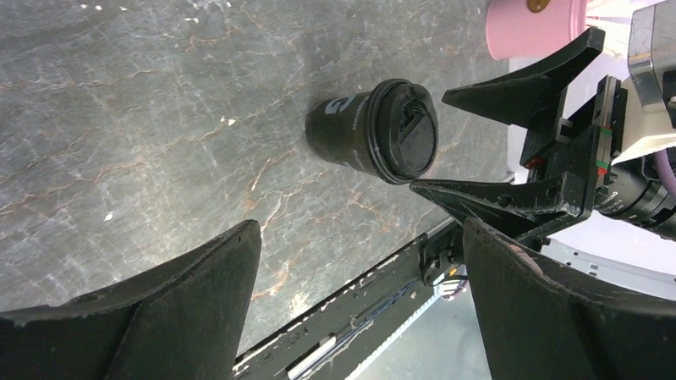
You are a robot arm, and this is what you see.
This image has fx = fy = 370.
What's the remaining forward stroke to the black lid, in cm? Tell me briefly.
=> Still 14.3 centimeters.
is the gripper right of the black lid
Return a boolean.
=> False
